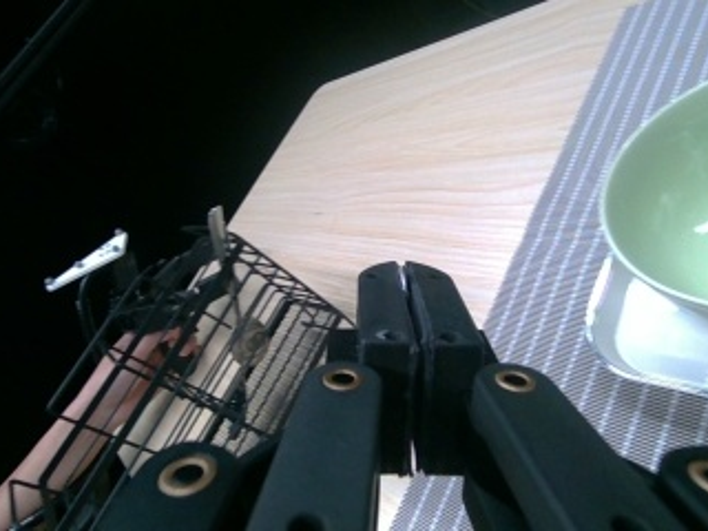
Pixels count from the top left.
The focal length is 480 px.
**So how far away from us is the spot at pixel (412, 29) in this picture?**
161.2 cm

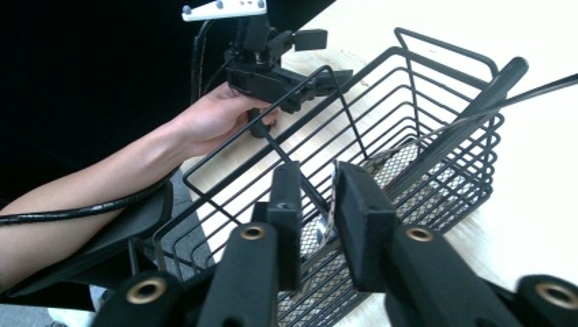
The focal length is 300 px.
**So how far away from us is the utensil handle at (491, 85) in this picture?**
13.7 cm

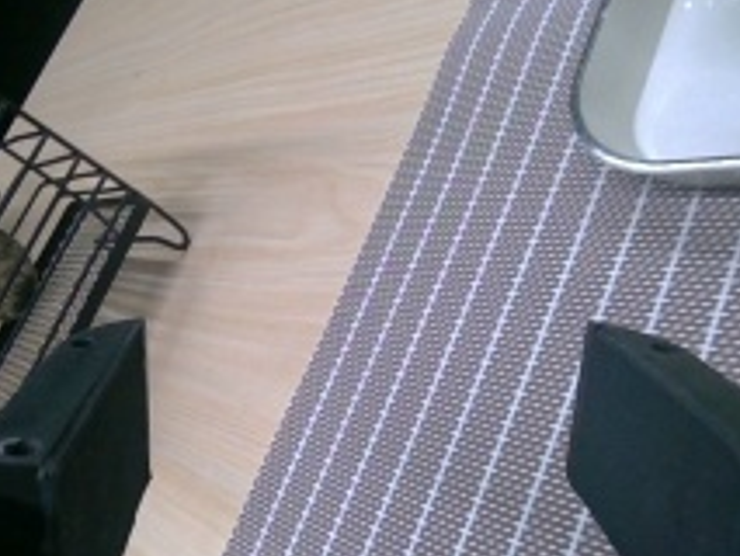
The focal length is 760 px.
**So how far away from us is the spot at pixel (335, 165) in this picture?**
28.3 cm

